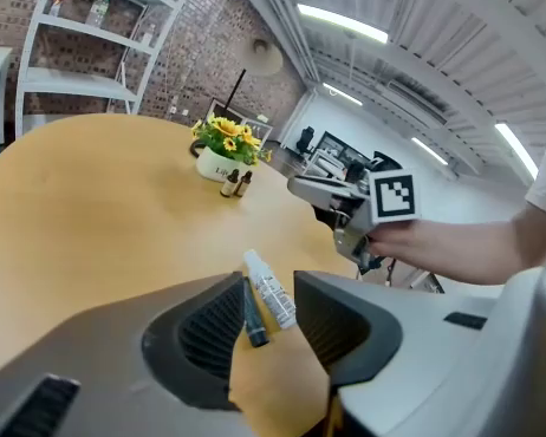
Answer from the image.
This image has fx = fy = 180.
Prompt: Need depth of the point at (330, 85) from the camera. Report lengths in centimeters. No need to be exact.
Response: 402 centimeters.

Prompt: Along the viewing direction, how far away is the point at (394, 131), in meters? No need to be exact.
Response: 4.26 meters.

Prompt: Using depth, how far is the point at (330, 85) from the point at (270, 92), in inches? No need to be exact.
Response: They're about 72 inches apart.

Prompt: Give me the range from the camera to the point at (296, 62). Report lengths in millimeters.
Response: Roughly 3424 millimeters.

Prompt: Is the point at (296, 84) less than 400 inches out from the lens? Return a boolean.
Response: True

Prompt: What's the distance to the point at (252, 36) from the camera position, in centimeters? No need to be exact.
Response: Roughly 204 centimeters from the viewpoint.

